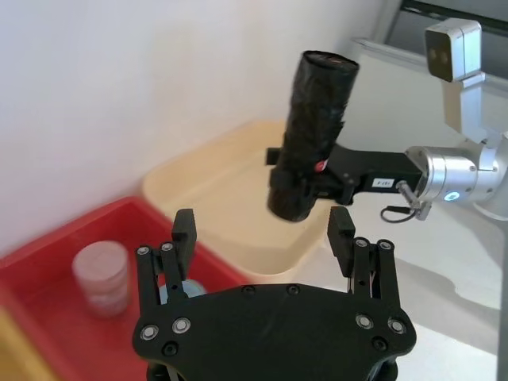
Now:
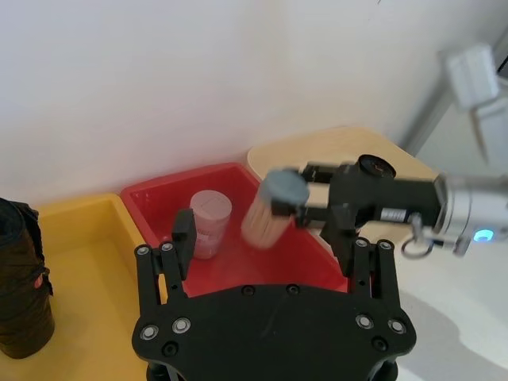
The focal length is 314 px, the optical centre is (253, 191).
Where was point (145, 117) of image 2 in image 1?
out of view
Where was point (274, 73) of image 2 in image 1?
[145, 94]
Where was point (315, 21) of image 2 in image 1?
[177, 29]
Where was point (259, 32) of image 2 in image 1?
[110, 55]
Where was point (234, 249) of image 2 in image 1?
hidden
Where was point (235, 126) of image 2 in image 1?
[116, 160]
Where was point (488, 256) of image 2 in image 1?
[402, 222]
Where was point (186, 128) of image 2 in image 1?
[50, 180]
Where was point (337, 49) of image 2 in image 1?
[213, 53]
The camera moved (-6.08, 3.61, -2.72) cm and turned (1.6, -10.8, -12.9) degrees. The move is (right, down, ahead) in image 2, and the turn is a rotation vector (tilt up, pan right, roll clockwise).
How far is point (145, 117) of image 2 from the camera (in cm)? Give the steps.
Same point in image 1: out of view, so can't triangulate
Depth ≈ 34.5 cm
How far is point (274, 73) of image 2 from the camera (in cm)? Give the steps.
Same point in image 1: (145, 94)
Lens distortion: small
Corrected for the turn = (145, 94) rotated by (-1.6, 10.8, 12.9) degrees = (230, 93)
Shift in x = 230 - 274 = -44 px
Pixels from centre = 230 - 253 = -23 px
Depth = (focal length × move right - pixels from centre × move ahead) / shift = (314 × (-6.08) - (-23) × (-2.72)) / (-44) = (-1909.12 - 62.56) / (-44) = -1971.68 / (-44) = 44.8 cm
